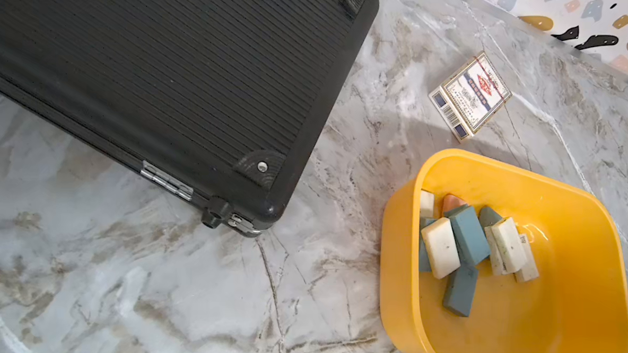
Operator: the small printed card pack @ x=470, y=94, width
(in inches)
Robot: I'd estimate 2.2 inches.
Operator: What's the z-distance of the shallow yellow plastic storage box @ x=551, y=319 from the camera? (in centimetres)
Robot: Maybe 37.0 centimetres.
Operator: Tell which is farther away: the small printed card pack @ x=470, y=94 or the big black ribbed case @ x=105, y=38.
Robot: The small printed card pack is more distant.
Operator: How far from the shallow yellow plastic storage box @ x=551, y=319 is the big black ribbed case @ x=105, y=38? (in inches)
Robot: I get 17.3 inches.
